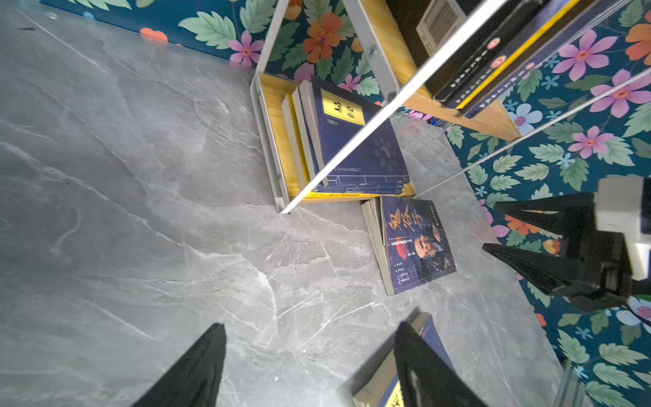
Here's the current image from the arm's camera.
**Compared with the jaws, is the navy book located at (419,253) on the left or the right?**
right

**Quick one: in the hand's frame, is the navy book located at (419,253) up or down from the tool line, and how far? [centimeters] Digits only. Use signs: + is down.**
17.4

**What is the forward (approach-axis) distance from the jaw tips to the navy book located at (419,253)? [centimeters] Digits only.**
27.5

